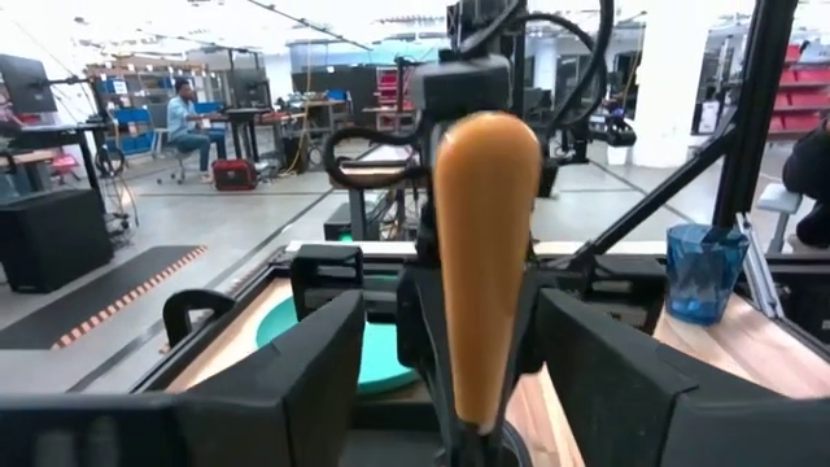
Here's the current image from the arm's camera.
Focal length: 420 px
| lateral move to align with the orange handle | 0.003 metres right. |
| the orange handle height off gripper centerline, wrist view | 0.042 metres up. |
